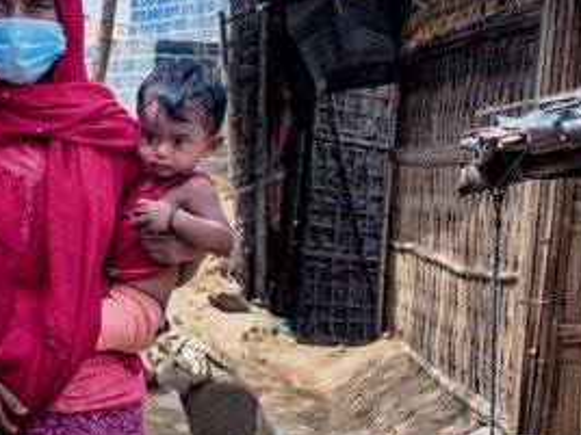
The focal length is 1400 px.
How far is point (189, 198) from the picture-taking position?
3.06 meters

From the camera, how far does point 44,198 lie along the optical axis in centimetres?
287

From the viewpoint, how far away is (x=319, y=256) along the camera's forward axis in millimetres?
15995

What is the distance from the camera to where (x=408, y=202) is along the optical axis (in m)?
12.2

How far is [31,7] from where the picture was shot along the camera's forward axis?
9.78 ft

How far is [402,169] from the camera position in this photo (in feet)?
41.1

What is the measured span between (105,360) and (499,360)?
234 inches

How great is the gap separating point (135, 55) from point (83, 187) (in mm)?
20979

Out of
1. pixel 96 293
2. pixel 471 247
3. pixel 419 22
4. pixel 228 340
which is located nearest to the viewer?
pixel 96 293

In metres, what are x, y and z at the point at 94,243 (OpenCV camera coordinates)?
(-0.41, 0.05, 2.90)

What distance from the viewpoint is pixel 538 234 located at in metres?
7.93

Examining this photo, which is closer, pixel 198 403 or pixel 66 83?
pixel 66 83

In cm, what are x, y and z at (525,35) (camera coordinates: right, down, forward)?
(146, -113, 872)

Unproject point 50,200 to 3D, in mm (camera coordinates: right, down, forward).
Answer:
(-489, -35, 2860)

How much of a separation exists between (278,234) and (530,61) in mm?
8243

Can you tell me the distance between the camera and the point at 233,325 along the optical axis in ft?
48.0

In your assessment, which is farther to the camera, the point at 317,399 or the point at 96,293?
the point at 317,399

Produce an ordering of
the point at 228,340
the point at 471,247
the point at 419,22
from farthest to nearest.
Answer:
the point at 228,340, the point at 419,22, the point at 471,247

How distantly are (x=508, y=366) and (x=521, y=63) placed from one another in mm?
1887

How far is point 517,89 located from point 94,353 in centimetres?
622

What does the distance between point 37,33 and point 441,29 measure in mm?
7936

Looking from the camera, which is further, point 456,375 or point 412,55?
point 412,55

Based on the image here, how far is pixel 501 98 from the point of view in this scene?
30.1 feet
